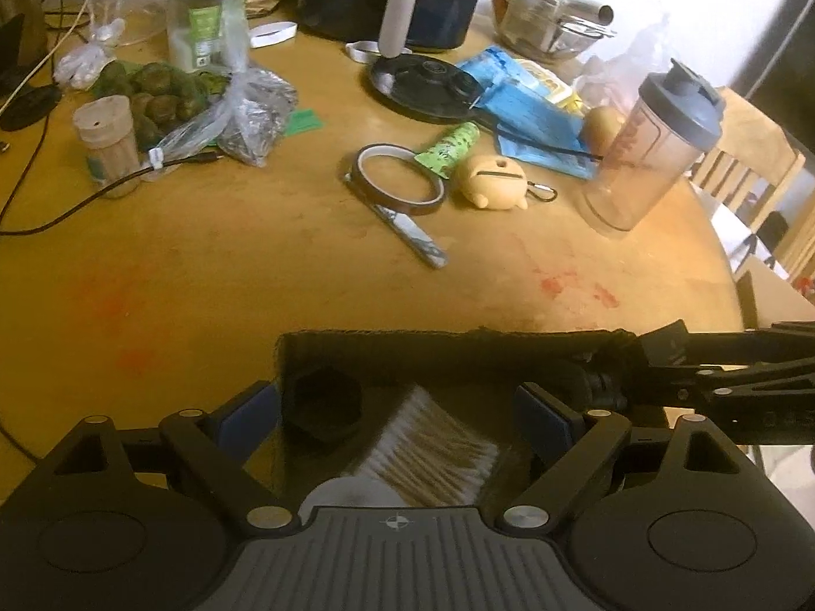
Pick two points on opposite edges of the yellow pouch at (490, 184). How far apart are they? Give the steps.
True size ≈ 4.9 cm
Opposite edges: (490, 154), (490, 210)
Size in the image = 210 − 154 = 56 px
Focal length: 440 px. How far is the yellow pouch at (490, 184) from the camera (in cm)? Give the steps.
Distance = focal length × true size ÷ size in the image = 440 × 4.9 ÷ 56 = 38.5 cm
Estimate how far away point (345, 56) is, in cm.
48.0
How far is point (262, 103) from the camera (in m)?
0.35
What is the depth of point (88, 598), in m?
0.04
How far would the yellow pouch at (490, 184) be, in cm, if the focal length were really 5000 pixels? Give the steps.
Distance = focal length × true size ÷ size in the image = 5000 × 4.9 ÷ 56 = 437.5 cm
